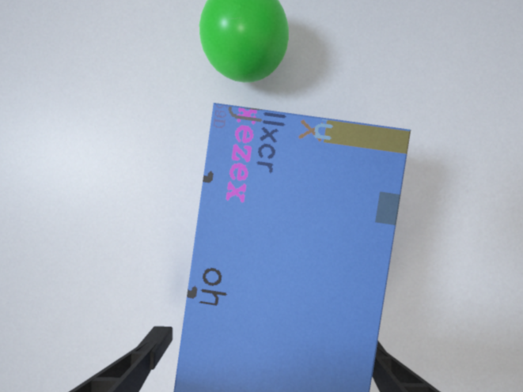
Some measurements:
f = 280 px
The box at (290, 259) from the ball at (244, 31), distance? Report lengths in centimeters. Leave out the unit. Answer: 8.7
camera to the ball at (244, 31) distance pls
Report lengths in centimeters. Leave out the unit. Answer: 10.5
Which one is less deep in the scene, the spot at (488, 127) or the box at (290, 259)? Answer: box at (290, 259)
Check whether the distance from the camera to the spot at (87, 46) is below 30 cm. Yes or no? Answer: yes
